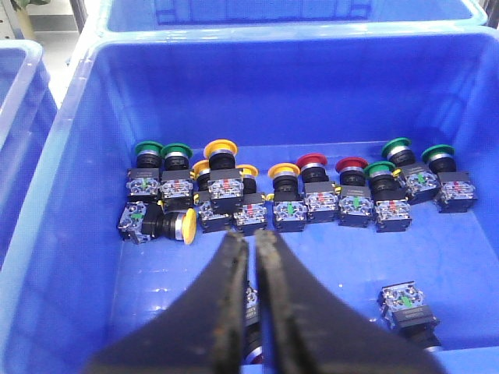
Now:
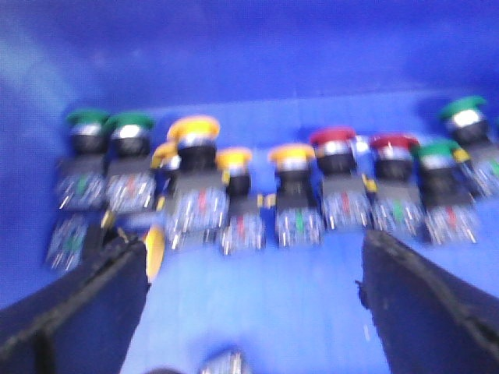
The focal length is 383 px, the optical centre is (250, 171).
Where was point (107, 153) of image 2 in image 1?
[161, 168]
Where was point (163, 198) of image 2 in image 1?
[197, 194]
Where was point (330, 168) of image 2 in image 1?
[310, 177]
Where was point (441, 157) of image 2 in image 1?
[383, 171]
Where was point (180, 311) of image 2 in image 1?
hidden
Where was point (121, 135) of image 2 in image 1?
[171, 154]
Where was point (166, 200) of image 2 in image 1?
[199, 195]
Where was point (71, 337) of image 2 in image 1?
on the gripper
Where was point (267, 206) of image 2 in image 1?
[268, 199]
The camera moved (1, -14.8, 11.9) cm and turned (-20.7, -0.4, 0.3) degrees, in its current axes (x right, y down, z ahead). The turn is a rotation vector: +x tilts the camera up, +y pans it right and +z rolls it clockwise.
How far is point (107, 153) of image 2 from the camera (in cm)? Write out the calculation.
In image 1: (161, 168)
Lens distortion: small
With the camera's turn undone = (161, 168) rotated by (20.7, 0.4, -0.3) degrees = (157, 23)
Parallax in y = 23 - 153 = -130 px
Pixels from centre = 23 - 171 = -148 px
Depth = (focal length * move down - pixels from centre * move ahead) / parallax = (383 * (-14.8) - (-148) * 11.9) / (-130) = (-5668.4 - (-1761.2)) / (-130) = -3907.2 / (-130) = 30.1 cm
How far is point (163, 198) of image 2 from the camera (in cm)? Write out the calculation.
In image 1: (197, 194)
Lens distortion: small
With the camera's turn undone = (197, 194) rotated by (20.7, 0.4, -0.3) degrees = (197, 52)
Parallax in y = 52 - 198 = -146 px
Pixels from centre = 52 - 171 = -119 px
Depth = (focal length * move down - pixels from centre * move ahead) / parallax = (383 * (-14.8) - (-119) * 11.9) / (-146) = (-5668.4 - (-1416.1)) / (-146) = -4252.3 / (-146) = 29.1 cm
